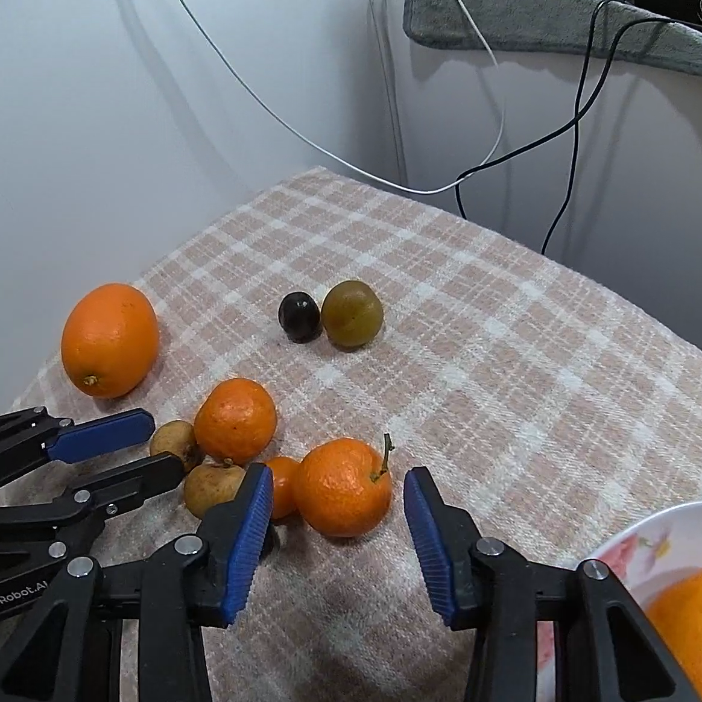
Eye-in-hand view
[request] check: width of the stemmed mandarin < 5 cm?
[reply] yes
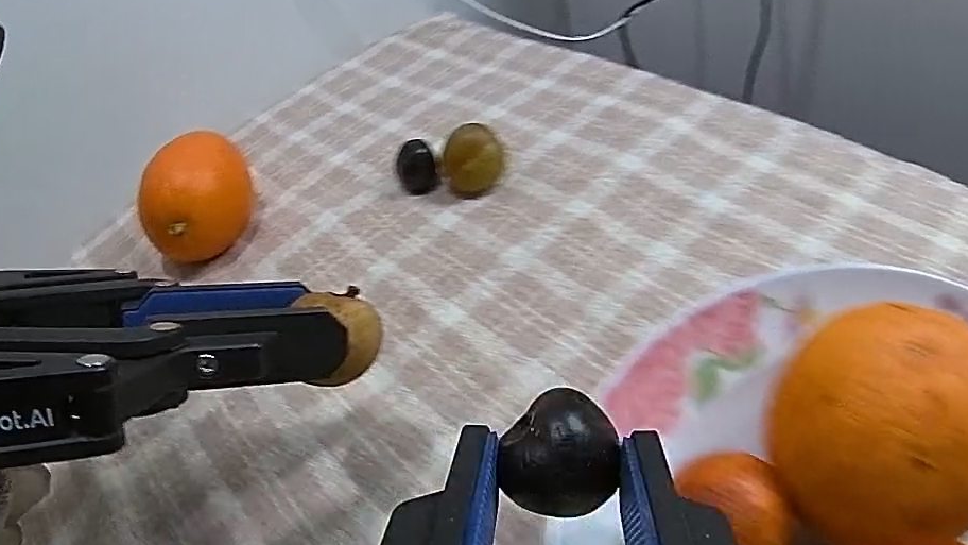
[request] check: width of the dark fruit < 1 cm?
[reply] no
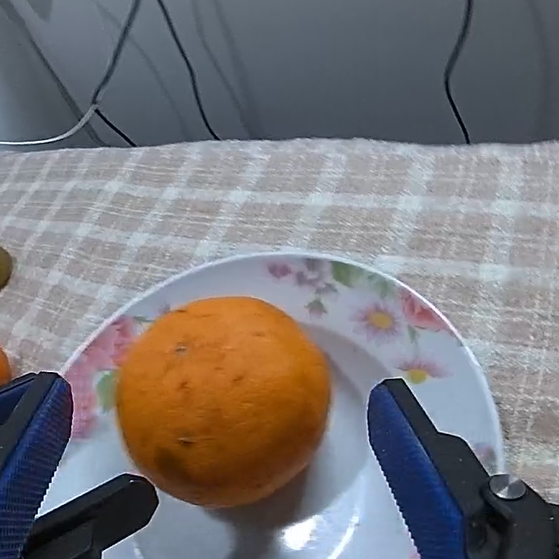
[request] check: width of the large orange < 12 cm?
[reply] yes
